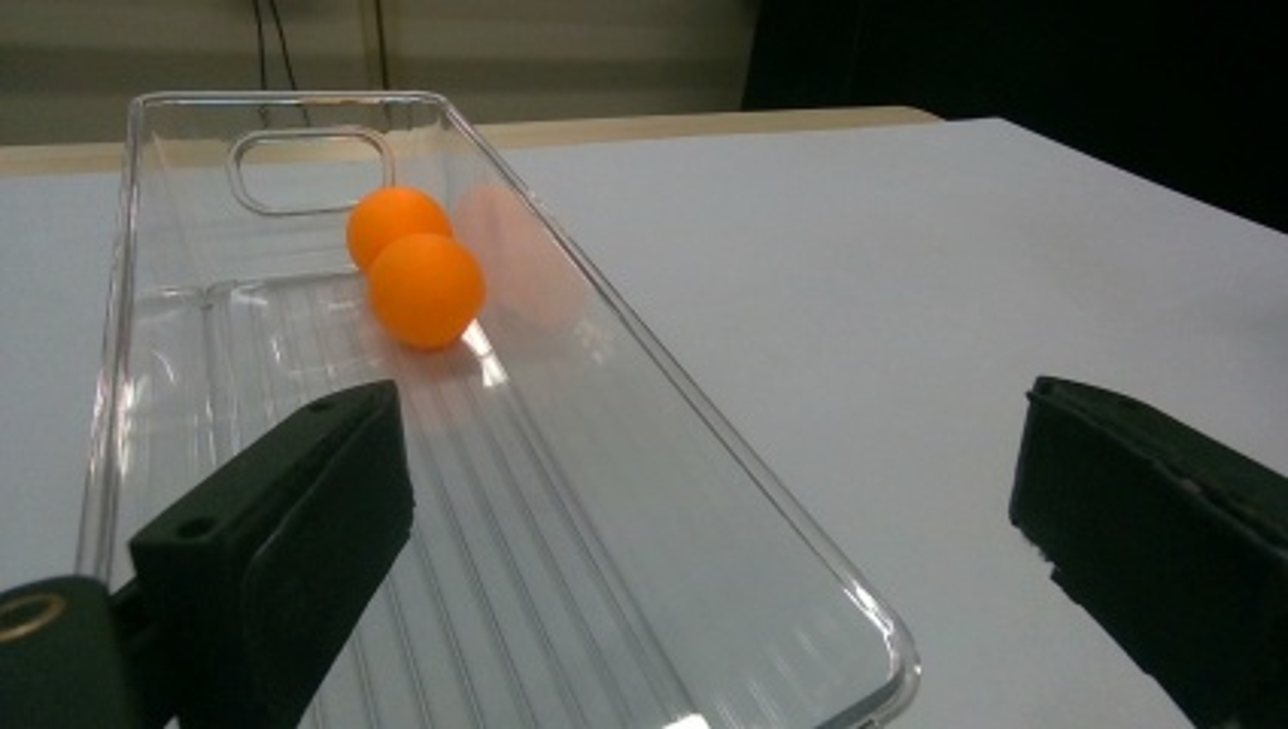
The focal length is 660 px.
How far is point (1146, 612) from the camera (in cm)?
6.6
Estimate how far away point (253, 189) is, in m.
0.259
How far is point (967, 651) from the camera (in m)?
0.180
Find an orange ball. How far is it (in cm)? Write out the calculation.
Position in the image: (426, 290)
Endpoints: (385, 328), (463, 250)
Size in pixels = sqrt((463 - 385)**2 + (328 - 250)**2) = 110 px
Real size ~ 3.8 cm
Distance = focal length * real size / size in pixels = 660 * 3.8 / 110 = 22.8 cm
